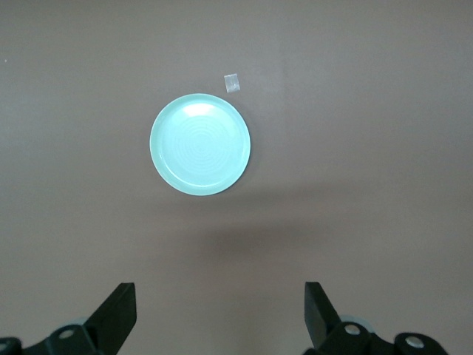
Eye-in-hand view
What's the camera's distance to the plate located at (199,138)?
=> 52.2 centimetres
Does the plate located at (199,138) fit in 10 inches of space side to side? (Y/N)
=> Y
